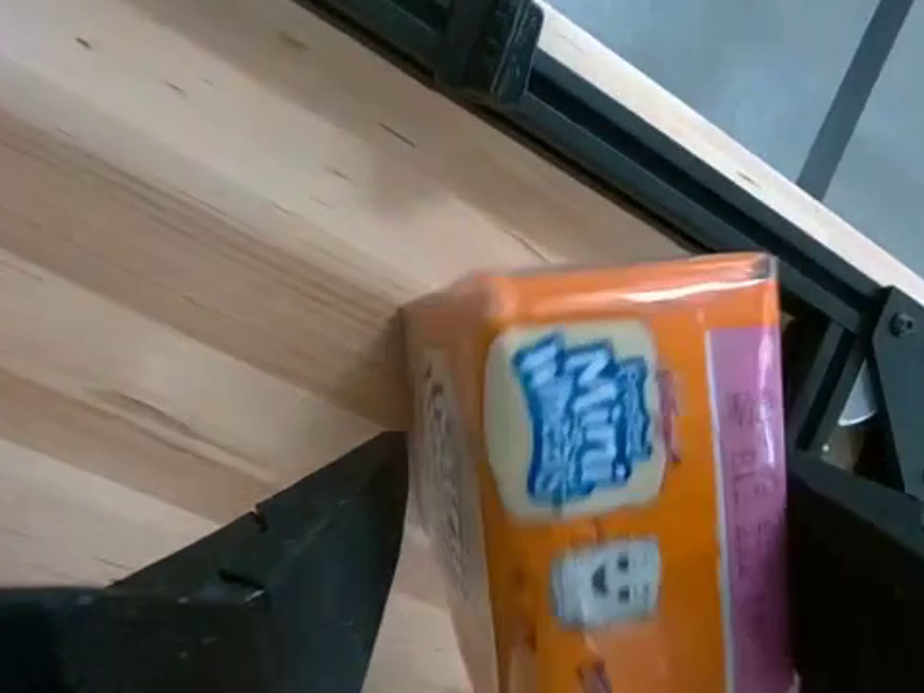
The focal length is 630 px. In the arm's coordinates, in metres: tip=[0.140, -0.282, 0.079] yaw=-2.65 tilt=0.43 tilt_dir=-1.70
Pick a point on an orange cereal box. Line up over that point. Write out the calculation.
Orange cereal box: pixel (595, 439)
Going straight down, the gripper lands at: (576, 453)
Offset right in the picture ≈ -0.011 m (as if seen from straight overhead; perspective puts the point's pixel right of the landing spot)
Offset up in the picture ≈ 0.008 m
Picture right, in the arm's axes = (cos(yaw), sin(yaw)) = (cos(-2.65), sin(-2.65)) = (-0.882, -0.472)
Picture up, in the arm's axes = (-sin(yaw), cos(yaw)) = (0.472, -0.882)
Move = offset right × picture right + offset up × picture up = -0.011 × (-0.882, -0.472) + 0.008 × (0.472, -0.882) = (0.013, -0.002) m
Target = tip + move = (0.140, -0.282) + (0.013, -0.002) = (0.153, -0.284) m
Length of the move = √(0.013² + (-0.002)²) = 0.013 m
Lined up before moving (within 0.02 m)? 0.013 < 0.02, so yes
